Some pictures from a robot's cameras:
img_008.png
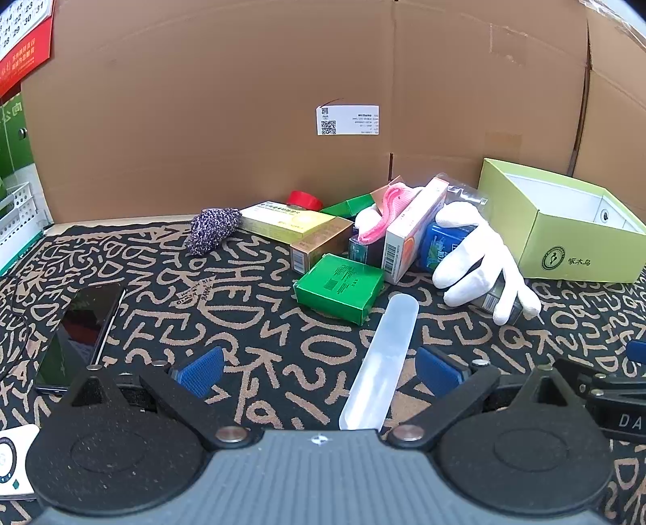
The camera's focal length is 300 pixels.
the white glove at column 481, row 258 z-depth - 246 millimetres
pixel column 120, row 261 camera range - 316 millimetres
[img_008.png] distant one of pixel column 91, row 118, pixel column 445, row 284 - pixel column 91, row 118
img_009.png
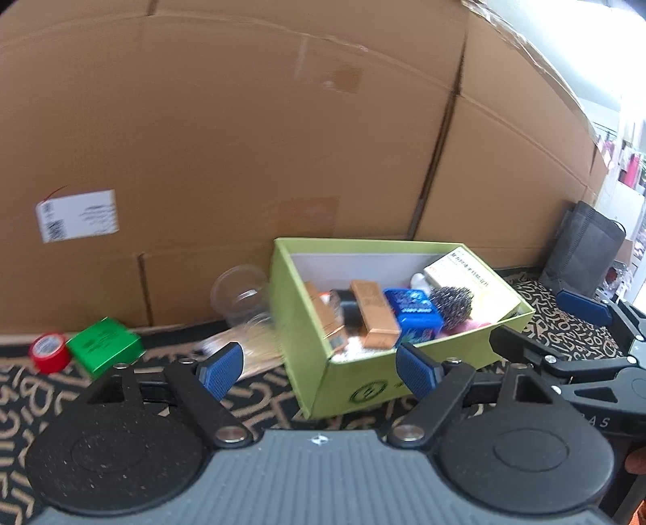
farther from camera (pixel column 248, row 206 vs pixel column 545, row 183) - pixel column 545, row 183
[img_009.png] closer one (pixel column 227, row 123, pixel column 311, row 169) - pixel column 227, row 123
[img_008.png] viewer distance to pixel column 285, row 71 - 307 millimetres
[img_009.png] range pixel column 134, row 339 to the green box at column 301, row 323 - 164 millimetres
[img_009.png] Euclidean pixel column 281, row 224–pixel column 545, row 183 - 556 millimetres
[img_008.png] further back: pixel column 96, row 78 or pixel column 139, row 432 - pixel column 96, row 78
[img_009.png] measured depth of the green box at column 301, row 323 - 240 millimetres
